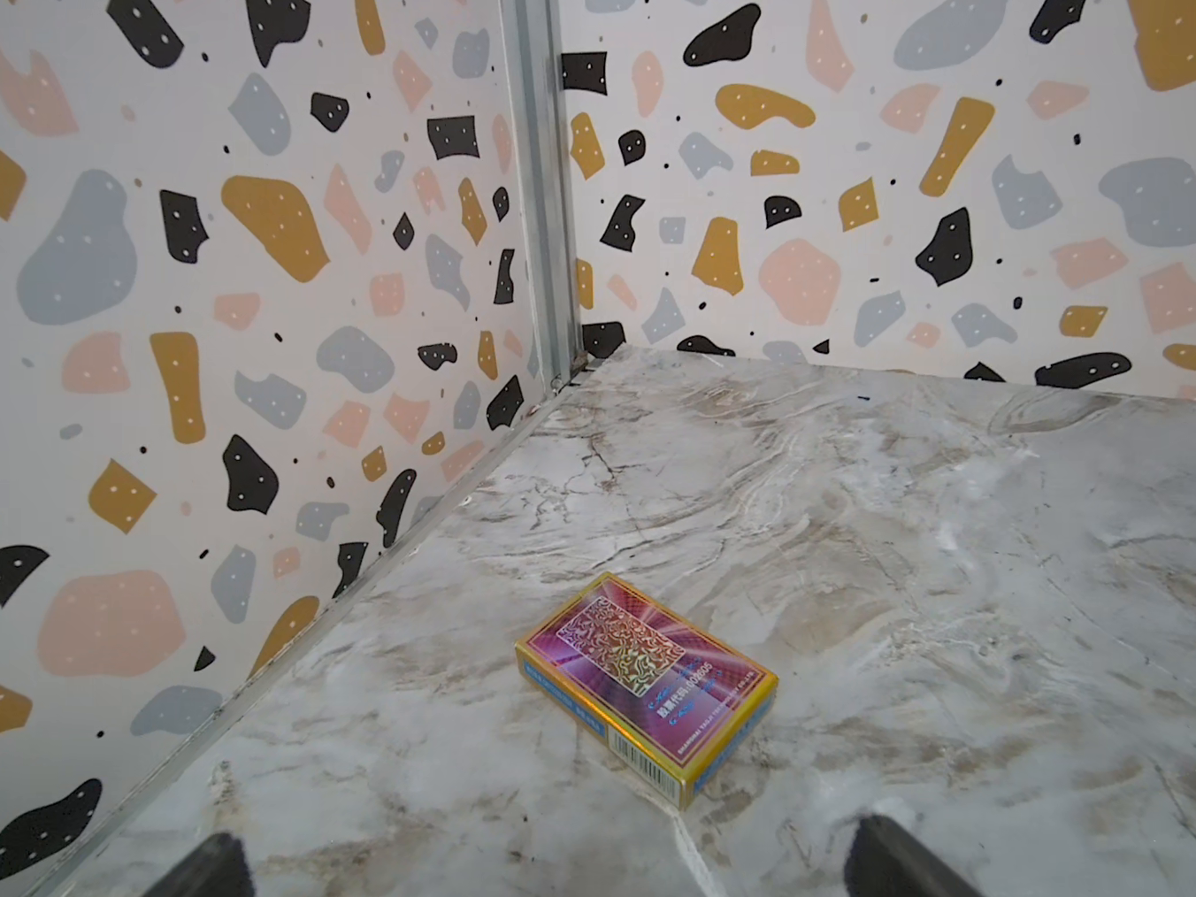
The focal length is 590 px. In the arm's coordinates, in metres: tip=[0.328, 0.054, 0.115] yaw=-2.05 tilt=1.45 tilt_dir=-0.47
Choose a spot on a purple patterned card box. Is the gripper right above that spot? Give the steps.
Purple patterned card box: at (645, 683)
Going straight down, the gripper lands: below the image
Offset right in the image ≈ 0.035 m
Offset up in the image ≈ 0.107 m
Image right, in the arm's axes = (cos(yaw), sin(yaw)) = (cos(-2.05), sin(-2.05)) = (-0.461, -0.887)
Image up, in the arm's axes = (-sin(yaw), cos(yaw)) = (0.887, -0.461)
Move = offset right · image right + offset up · image up = 0.035 · (-0.461, -0.887) + 0.107 · (0.887, -0.461) = (0.079, -0.080) m
New position = tip + move = (0.328, 0.054) + (0.079, -0.080) = (0.407, -0.026) m
Distance to move = √(0.079² + (-0.080)²) = 0.112 m
Lined up (within 0.02 m)? 0.112 ≥ 0.02, so no
